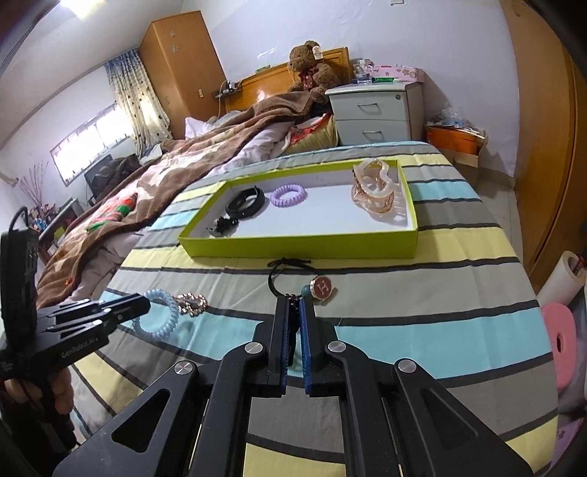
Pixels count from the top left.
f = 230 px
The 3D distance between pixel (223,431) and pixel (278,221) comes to 10 in.
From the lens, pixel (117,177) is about 70 in away.
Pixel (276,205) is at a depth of 12 in.
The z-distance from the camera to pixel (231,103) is 74 in.
